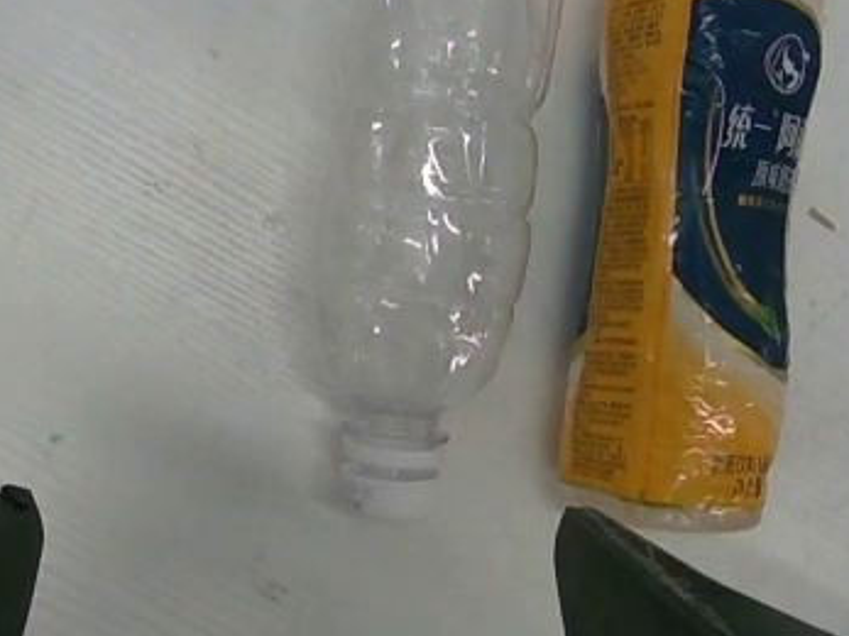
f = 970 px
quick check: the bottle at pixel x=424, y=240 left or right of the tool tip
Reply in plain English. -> Compared with the jaws, the bottle at pixel x=424, y=240 is off to the right.
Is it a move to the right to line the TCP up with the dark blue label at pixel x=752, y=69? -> Yep
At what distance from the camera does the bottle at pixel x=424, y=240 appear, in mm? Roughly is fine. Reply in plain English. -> The range from the camera to the bottle at pixel x=424, y=240 is 297 mm.
